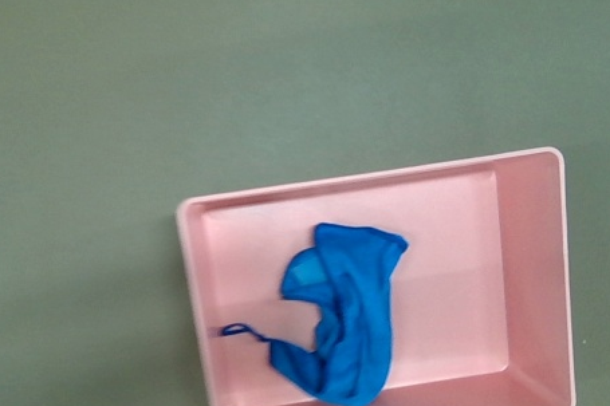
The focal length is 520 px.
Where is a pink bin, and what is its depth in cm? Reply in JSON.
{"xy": [481, 363], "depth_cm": 55.5}
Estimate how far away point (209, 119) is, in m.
0.51
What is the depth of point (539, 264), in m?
0.47
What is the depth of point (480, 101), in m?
0.51
